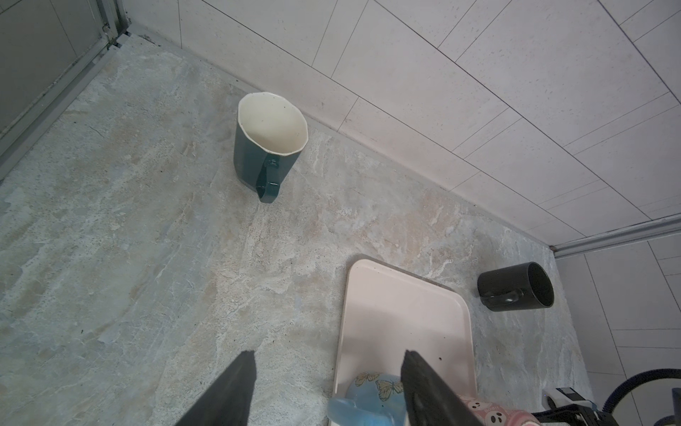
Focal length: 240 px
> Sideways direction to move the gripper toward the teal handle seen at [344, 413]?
Right.
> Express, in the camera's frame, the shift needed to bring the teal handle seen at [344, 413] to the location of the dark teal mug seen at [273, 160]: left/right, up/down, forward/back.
8cm to the left, 26cm up, 2cm forward.
